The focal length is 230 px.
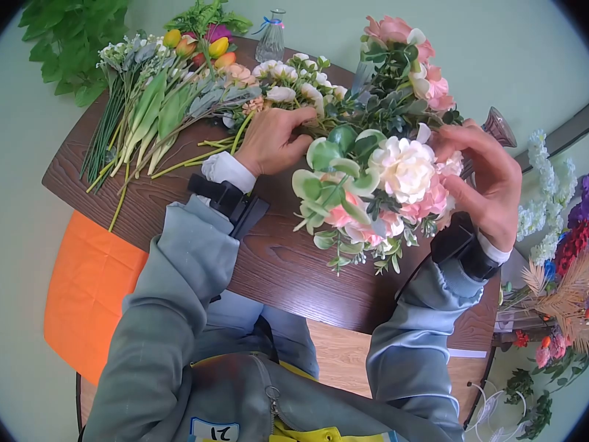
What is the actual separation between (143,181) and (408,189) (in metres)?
0.36

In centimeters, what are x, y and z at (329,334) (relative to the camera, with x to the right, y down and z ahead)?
(17.5, 56.4, 101.6)

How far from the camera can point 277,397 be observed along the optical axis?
20.0 centimetres

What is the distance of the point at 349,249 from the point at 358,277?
17.1 cm

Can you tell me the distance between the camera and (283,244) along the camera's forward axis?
32.9 centimetres

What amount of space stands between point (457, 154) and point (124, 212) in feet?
1.42

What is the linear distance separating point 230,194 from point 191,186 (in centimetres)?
4.9

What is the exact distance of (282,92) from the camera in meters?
0.32

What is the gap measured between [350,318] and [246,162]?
27.1 cm

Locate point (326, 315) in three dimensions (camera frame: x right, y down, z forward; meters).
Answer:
(0.048, 0.142, 0.315)

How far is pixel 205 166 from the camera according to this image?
266 mm

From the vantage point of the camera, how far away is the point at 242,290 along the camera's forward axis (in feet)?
0.98

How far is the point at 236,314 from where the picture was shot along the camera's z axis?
1.419 feet

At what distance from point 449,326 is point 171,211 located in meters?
0.39

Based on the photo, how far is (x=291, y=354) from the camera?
42.2 centimetres

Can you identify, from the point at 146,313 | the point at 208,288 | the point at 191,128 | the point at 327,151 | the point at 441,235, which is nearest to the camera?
the point at 327,151

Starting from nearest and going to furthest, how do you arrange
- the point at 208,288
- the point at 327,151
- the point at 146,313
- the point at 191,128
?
the point at 327,151
the point at 146,313
the point at 208,288
the point at 191,128

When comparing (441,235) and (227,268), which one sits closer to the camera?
(441,235)

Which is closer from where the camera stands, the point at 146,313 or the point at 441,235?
the point at 146,313

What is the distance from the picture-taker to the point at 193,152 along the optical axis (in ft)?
1.10

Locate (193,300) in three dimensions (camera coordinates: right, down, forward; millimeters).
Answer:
(-118, 92, 233)

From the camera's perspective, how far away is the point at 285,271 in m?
0.32
